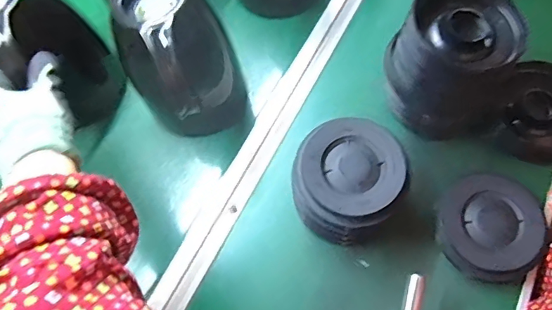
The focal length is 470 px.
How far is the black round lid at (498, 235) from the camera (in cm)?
52.7
